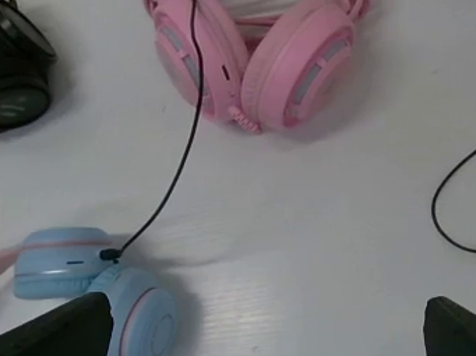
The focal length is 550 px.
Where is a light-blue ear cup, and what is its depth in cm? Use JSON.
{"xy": [60, 270], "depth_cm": 40.0}
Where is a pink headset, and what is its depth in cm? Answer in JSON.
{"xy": [275, 87], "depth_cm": 38.6}
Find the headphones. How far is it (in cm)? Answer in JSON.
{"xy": [4, 91], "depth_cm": 45.0}
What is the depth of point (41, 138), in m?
0.504
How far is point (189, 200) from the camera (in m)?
0.473
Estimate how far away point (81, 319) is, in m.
0.129
